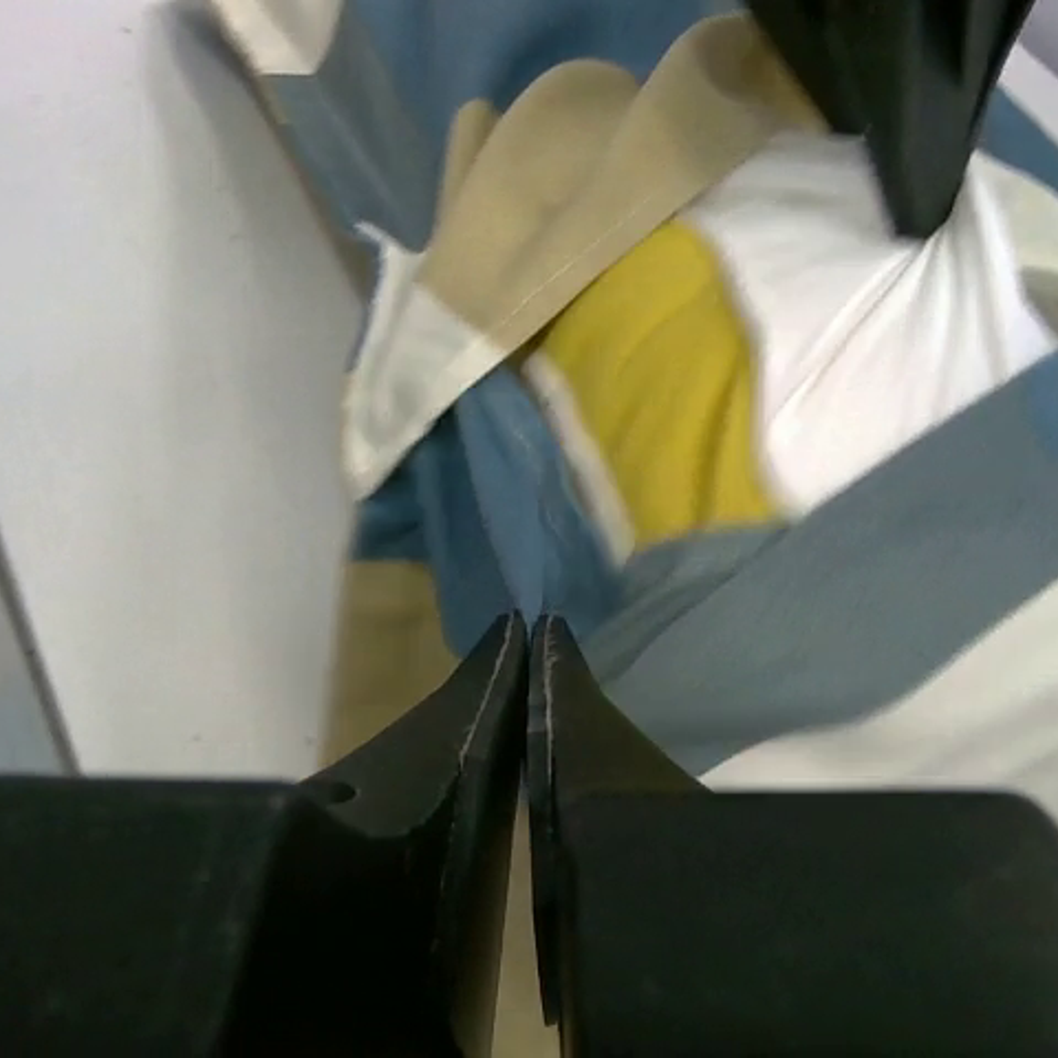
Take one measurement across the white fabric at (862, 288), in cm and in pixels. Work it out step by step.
True span: about 8.1 cm
Edge pixels: (798, 132), (920, 430)
Apparent span = sqrt((920 - 798)^2 + (430 - 132)^2) = 322 px
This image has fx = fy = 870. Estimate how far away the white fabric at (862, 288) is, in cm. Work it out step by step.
Distance = focal length * true span / apparent span = 870 * 8.1 / 322 = 21.9 cm
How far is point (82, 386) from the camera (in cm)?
35.7
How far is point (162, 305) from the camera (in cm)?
38.3
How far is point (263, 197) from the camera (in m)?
0.424
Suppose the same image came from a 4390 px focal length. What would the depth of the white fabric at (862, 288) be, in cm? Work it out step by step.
Distance = focal length * true span / apparent span = 4390 * 8.1 / 322 = 110.4 cm
